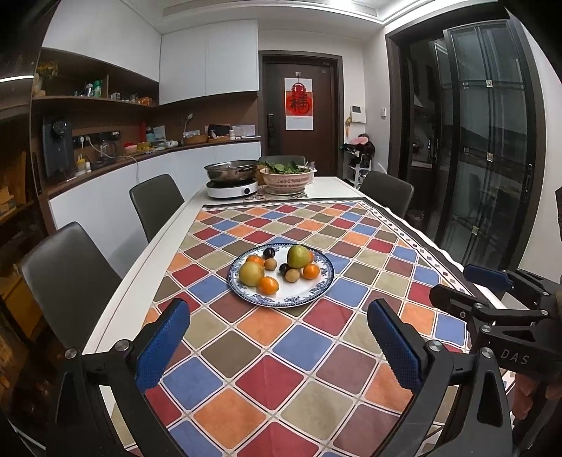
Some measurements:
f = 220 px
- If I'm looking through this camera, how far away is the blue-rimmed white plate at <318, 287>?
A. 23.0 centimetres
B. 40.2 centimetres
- B
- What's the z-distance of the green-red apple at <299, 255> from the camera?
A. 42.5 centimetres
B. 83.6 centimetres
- A
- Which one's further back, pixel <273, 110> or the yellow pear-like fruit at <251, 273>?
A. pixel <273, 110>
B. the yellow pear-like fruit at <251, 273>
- A
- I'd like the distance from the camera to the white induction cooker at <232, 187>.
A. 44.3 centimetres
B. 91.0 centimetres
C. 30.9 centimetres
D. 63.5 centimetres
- B
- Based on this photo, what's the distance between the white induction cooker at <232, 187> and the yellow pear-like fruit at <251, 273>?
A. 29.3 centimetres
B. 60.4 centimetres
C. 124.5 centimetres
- B
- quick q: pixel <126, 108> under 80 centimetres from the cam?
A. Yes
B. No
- B
